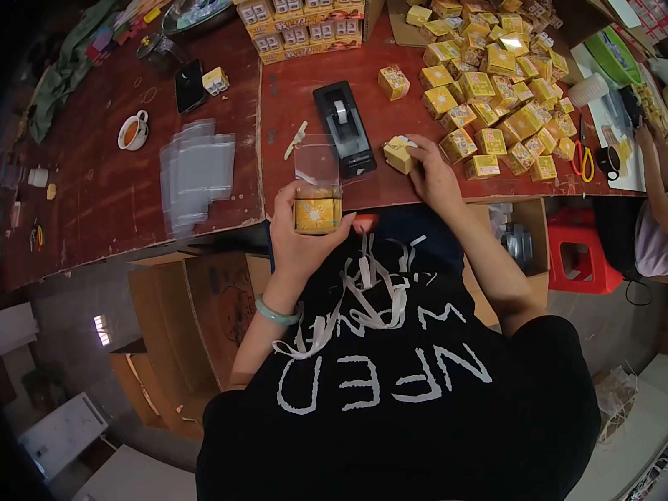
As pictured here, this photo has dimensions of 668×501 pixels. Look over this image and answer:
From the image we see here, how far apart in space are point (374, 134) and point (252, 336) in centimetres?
38.4

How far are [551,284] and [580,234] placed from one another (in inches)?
10.66

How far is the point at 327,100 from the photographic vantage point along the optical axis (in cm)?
34.4

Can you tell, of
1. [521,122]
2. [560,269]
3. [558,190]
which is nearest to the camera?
[521,122]

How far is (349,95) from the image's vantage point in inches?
13.77

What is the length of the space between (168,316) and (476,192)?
2.803 ft

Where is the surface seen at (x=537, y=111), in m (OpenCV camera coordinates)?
(0.343, -0.249, 0.288)

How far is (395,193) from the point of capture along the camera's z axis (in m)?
0.413

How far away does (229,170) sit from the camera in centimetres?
42.5

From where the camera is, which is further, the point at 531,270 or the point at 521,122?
the point at 531,270

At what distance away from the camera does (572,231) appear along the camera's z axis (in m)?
0.761

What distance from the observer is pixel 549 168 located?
34.6cm

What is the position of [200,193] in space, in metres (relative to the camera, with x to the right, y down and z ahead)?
(-0.247, -0.104, 0.416)

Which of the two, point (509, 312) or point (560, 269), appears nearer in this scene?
point (509, 312)

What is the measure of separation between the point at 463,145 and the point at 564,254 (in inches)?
51.33

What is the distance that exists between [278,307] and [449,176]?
0.307m

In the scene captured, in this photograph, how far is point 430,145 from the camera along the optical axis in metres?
0.334

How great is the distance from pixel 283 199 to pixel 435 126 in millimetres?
310

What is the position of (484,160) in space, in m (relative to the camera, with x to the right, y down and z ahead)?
(0.244, -0.152, 0.349)

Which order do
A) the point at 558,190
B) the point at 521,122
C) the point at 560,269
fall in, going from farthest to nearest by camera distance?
the point at 560,269, the point at 558,190, the point at 521,122

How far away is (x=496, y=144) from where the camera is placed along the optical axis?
1.168 ft

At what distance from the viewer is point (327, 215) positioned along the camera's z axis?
32.5 cm

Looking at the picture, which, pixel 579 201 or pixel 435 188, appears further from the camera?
pixel 579 201
